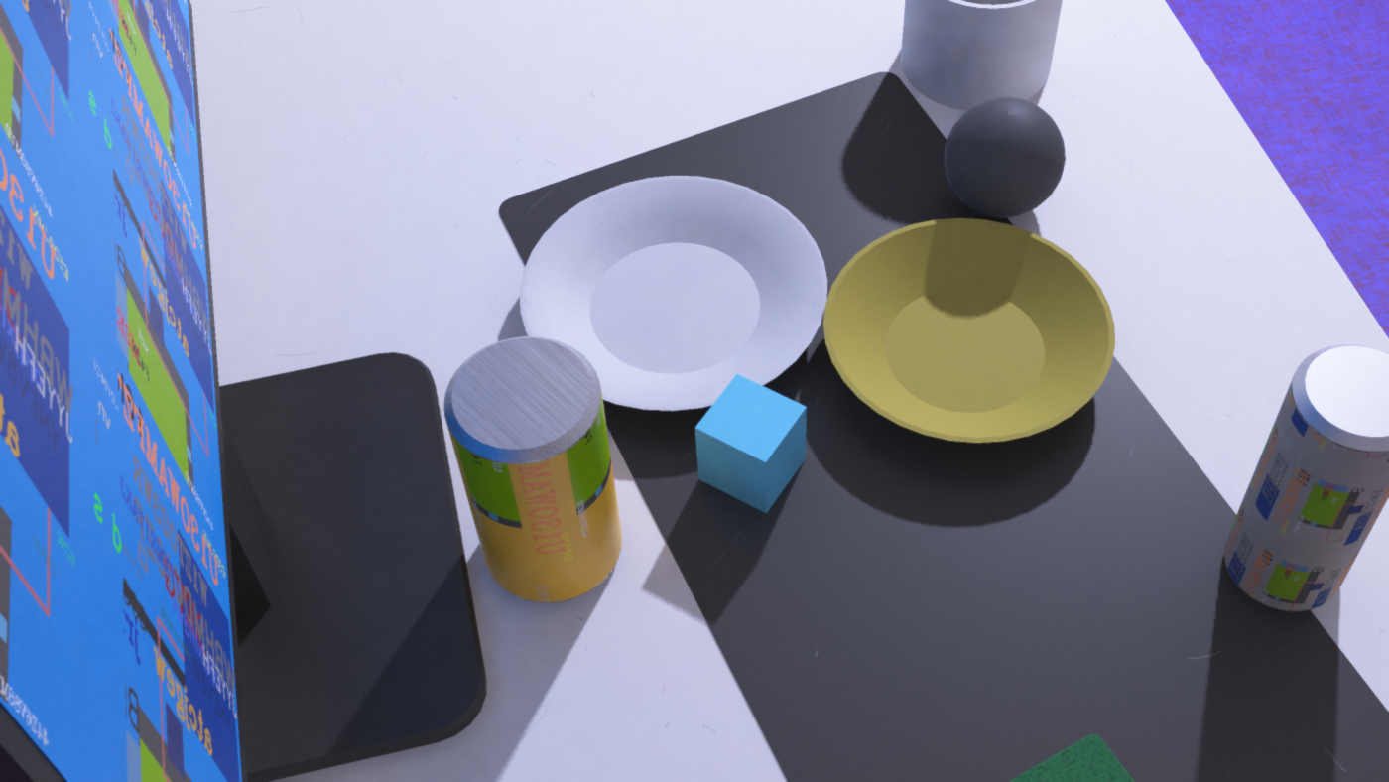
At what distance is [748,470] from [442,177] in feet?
0.932

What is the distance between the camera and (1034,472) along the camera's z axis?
79.3 cm

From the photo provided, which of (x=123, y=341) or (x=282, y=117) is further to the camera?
(x=282, y=117)

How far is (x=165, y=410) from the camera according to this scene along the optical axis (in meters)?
0.571

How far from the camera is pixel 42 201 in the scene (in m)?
0.467

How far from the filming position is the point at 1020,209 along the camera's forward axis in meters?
0.865

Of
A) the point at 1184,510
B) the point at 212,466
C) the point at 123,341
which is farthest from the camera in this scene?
the point at 1184,510

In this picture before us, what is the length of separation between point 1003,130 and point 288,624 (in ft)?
1.417

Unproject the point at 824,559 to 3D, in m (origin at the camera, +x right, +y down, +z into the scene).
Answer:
(0.061, 0.079, 0.768)

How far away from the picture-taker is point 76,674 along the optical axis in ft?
1.333

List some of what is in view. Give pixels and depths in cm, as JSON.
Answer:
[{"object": "block", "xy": [751, 443], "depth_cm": 75.8}, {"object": "can", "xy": [536, 466], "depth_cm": 66.9}]

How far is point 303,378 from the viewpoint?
0.834 metres

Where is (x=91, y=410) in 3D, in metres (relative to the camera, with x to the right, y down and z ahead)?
(-0.174, 0.006, 0.473)

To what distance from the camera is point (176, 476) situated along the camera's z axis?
1.856 ft

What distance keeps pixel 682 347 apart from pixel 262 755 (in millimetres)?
288

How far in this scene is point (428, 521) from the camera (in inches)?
30.67

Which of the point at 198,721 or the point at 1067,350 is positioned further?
the point at 1067,350

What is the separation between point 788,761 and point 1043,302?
0.283 m
